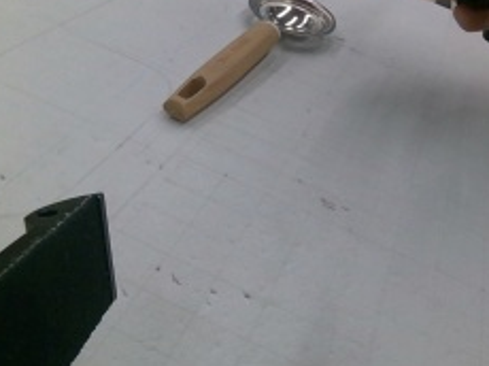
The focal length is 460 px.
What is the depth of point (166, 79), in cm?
29.4
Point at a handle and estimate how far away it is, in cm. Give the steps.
Location: (228, 67)
Endpoints: (211, 57), (233, 83)
Apparent size = √((233 − 211)² + (83 − 57)²) = 34 px
Actual size ≈ 2.1 cm
Depth = focal length × actual size ÷ apparent size = 460 × 2.1 ÷ 34 = 28.4 cm
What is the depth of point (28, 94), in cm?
25.4
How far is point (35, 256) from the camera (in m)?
0.07
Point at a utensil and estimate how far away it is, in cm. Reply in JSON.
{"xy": [294, 15], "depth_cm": 37.9}
